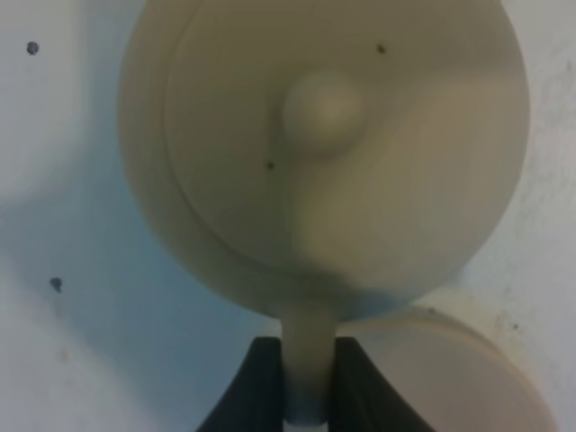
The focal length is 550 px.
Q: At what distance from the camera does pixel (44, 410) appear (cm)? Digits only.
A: 26.0
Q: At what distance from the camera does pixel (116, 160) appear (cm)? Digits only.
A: 22.2
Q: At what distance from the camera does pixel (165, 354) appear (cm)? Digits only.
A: 24.1
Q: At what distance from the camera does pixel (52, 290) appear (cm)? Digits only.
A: 24.1
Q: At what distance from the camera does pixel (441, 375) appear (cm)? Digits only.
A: 20.8
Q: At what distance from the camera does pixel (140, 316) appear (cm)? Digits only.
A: 23.6
